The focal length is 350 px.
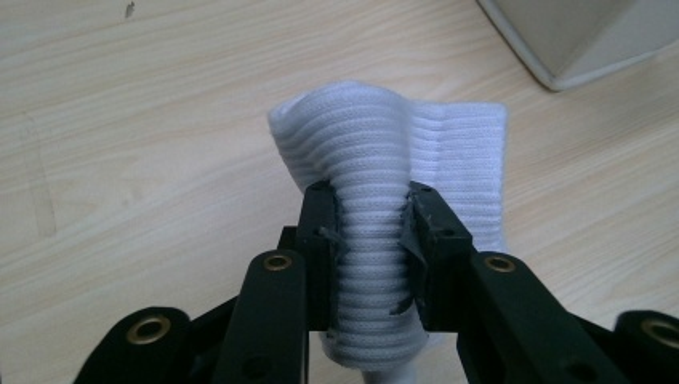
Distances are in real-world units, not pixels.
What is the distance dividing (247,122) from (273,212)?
2.56 inches

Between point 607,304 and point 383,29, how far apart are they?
0.762 feet

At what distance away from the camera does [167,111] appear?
0.757 ft

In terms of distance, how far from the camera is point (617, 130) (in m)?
0.239

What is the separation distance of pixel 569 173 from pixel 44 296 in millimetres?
322

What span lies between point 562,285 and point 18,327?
0.302 metres

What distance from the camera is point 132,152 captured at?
0.220 meters

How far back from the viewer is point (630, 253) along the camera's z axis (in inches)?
8.25

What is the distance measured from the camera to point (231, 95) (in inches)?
9.32

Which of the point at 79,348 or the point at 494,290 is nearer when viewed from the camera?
the point at 494,290

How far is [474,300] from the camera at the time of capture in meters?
0.069

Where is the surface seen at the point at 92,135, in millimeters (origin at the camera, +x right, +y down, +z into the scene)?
(-160, -37, 223)

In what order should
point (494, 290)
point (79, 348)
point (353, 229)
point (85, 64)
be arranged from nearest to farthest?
point (494, 290), point (353, 229), point (79, 348), point (85, 64)

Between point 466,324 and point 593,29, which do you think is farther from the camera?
point 593,29

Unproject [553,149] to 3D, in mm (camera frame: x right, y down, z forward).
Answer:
(143, -29, 232)

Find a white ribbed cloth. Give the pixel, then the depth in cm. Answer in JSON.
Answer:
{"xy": [393, 167], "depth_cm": 10.6}

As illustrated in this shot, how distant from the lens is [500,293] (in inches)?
2.49

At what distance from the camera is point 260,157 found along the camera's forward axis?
22.2 cm
